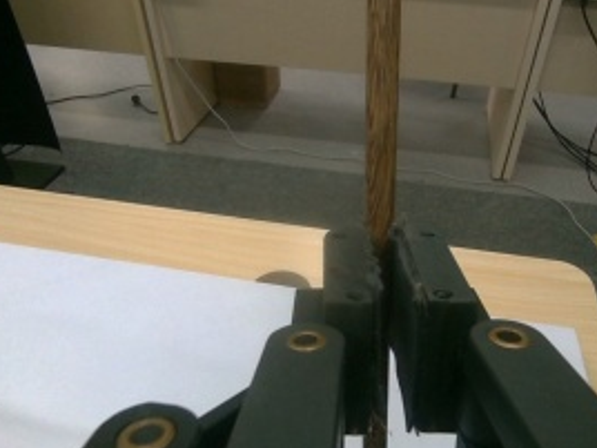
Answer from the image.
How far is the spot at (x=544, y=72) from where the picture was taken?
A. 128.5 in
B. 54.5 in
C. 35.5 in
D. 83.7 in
B
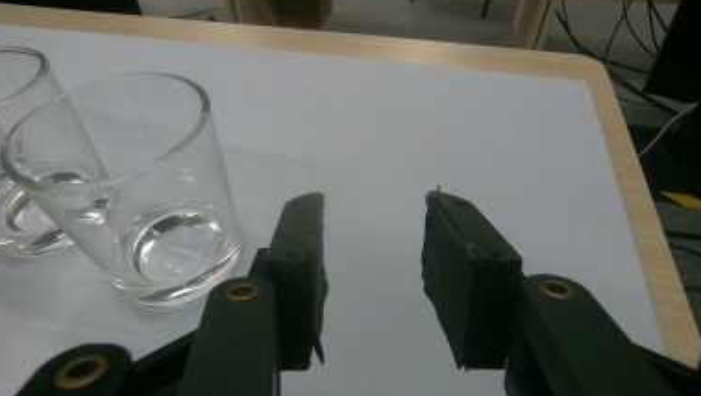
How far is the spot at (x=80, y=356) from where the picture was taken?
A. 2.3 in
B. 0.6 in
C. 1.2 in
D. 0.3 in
A
